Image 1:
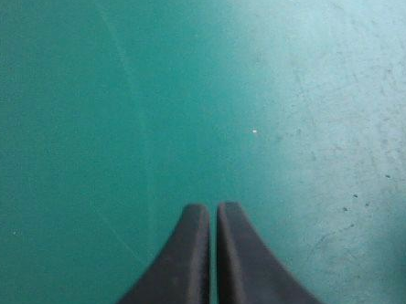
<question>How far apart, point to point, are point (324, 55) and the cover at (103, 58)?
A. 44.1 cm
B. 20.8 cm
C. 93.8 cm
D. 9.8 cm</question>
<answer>B</answer>
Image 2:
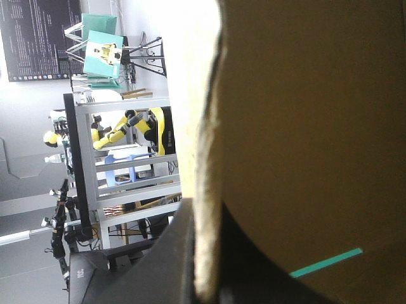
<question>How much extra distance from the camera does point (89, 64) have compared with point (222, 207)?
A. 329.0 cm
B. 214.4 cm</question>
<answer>A</answer>
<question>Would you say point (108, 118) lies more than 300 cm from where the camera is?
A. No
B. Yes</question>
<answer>B</answer>
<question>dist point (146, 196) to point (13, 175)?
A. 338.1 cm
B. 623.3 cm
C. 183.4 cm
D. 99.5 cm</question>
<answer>A</answer>
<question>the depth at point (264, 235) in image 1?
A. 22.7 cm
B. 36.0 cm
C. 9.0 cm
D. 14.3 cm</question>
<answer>B</answer>
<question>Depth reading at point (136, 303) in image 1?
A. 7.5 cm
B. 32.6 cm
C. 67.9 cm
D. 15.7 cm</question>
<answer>A</answer>
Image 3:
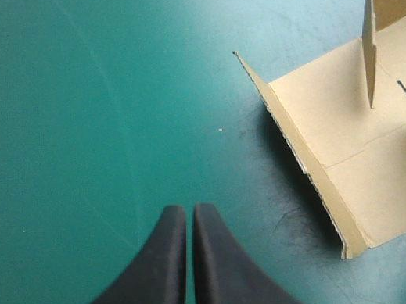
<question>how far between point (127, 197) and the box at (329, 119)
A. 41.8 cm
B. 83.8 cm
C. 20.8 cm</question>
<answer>C</answer>
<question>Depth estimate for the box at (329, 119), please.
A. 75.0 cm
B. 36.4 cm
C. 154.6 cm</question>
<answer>B</answer>
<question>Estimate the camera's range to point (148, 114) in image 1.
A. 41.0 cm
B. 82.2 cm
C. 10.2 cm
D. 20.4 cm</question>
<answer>A</answer>
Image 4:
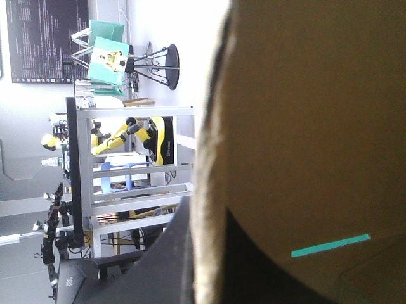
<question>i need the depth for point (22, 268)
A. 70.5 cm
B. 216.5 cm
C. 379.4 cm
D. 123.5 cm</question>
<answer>C</answer>
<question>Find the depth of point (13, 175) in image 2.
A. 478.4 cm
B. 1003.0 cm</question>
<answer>A</answer>
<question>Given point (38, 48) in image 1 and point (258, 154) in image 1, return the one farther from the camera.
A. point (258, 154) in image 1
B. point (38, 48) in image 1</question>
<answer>B</answer>
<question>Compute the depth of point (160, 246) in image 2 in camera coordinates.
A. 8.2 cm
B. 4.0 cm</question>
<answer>A</answer>
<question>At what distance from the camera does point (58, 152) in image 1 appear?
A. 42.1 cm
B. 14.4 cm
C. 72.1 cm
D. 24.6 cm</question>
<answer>A</answer>
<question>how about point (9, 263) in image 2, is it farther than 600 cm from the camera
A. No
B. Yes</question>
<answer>A</answer>
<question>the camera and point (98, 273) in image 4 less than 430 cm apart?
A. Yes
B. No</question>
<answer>A</answer>
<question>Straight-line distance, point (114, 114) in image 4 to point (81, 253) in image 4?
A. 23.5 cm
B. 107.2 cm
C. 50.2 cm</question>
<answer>B</answer>
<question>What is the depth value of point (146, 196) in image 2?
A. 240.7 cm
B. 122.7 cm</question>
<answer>A</answer>
